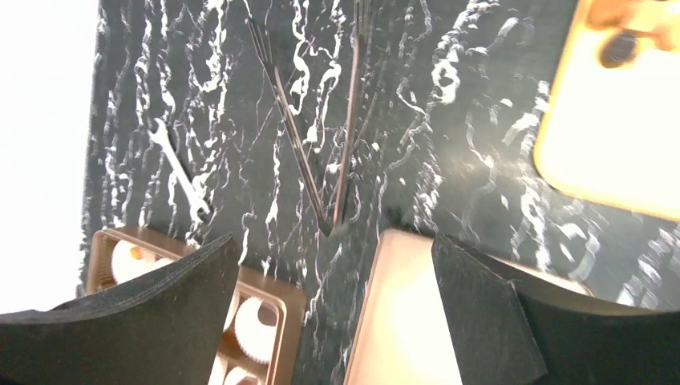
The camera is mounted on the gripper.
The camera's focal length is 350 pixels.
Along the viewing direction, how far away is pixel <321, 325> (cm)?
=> 41.9 cm
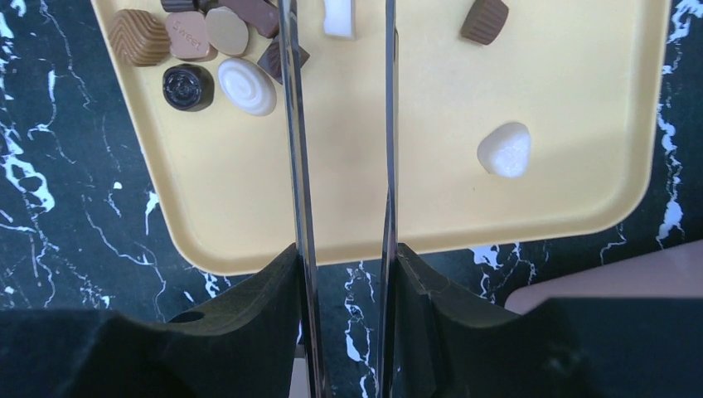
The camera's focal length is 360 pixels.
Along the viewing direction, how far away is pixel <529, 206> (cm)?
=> 23.6 cm
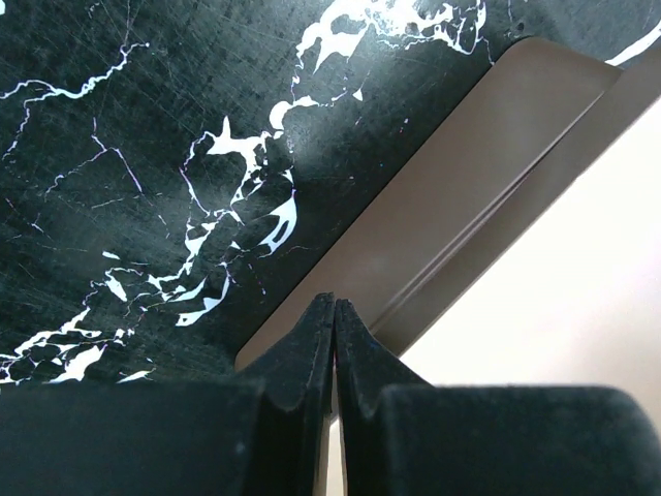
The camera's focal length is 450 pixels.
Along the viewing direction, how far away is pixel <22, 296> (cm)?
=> 17.0 cm
